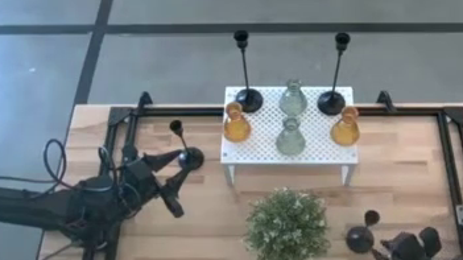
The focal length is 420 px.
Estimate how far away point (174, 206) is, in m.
0.824
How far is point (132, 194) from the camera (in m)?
0.827
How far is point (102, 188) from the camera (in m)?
0.754
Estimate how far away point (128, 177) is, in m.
0.818
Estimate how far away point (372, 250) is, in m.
0.899
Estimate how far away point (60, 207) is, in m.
0.808
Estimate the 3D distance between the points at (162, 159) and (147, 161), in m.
0.032
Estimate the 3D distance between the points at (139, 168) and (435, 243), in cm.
60.5
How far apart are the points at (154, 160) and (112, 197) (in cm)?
13.4
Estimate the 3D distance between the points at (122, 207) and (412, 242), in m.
0.562
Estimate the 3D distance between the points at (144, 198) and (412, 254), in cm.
53.2
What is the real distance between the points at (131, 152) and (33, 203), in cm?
20.4
